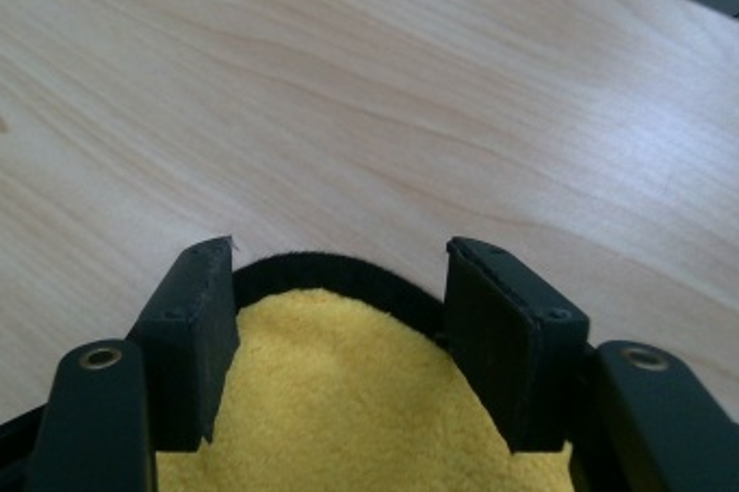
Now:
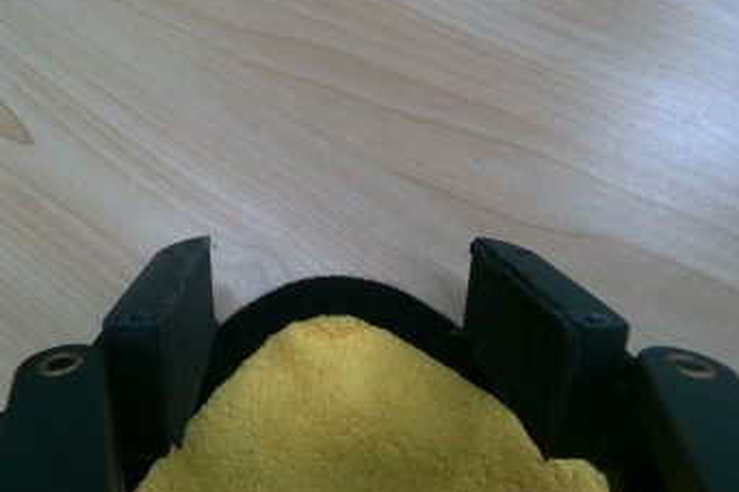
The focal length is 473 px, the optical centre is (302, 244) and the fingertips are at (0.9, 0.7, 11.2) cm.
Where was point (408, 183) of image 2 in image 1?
[369, 174]
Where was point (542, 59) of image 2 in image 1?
[494, 67]
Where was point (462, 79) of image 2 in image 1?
[421, 82]
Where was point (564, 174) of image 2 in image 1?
[512, 169]
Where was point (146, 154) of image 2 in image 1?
[119, 144]
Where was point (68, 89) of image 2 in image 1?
[42, 81]
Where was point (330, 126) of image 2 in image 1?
[297, 122]
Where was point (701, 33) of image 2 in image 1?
[633, 49]
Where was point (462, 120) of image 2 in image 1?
[420, 119]
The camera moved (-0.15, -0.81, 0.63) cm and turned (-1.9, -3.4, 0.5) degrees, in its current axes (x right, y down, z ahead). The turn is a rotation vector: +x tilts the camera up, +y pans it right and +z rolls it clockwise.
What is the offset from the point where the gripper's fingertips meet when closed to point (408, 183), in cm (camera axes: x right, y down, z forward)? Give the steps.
In image 1: (369, 174)
Lens distortion: small
Corrected for the turn = (369, 174) rotated by (1.9, 3.4, -0.5) degrees = (398, 156)
Parallax in y = 156 - 183 = -27 px
Pixels from centre = 156 - 244 = -88 px
Depth = (focal length × move down - pixels from centre × move ahead) / parallax = (473 × (-0.81) - (-88) × 0.63) / (-27) = (-383.13 - (-55.44)) / (-27) = -327.69 / (-27) = 12.1 cm
Right of the camera = (x - centre x) × depth / focal length = (408 - 302) × 12.1 / 473 = 2.7 cm
Down from the camera = (y - centre y) × depth / focal length = (183 - 244) × 12.1 / 473 = -1.6 cm
Offset = (right, down, depth) - fingertips = (2.7, -1.6, 12.1) - (0.9, 0.7, 11.2) = (1.8, -2.3, 0.9) cm
Is that point where the fingertips would close? no
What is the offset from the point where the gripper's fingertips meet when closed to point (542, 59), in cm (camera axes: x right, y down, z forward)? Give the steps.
In image 1: (494, 67)
Lens distortion: small
Corrected for the turn = (494, 67) rotated by (1.9, 3.4, -0.5) degrees = (529, 42)
Parallax in y = 42 - 59 = -17 px
Pixels from centre = 42 - 244 = -202 px
Depth = (focal length × move down - pixels from centre × move ahead) / parallax = (473 × (-0.81) - (-202) × 0.63) / (-17) = (-383.13 - (-127.26)) / (-17) = -255.87 / (-17) = 15.1 cm
Right of the camera = (x - centre x) × depth / focal length = (542 - 302) × 15.1 / 473 = 7.7 cm
Down from the camera = (y - centre y) × depth / focal length = (59 - 244) × 15.1 / 473 = -5.9 cm
Offset = (right, down, depth) - fingertips = (7.7, -5.9, 15.1) - (0.9, 0.7, 11.2) = (6.8, -6.6, 3.9) cm
Is that point where the fingertips would close? no
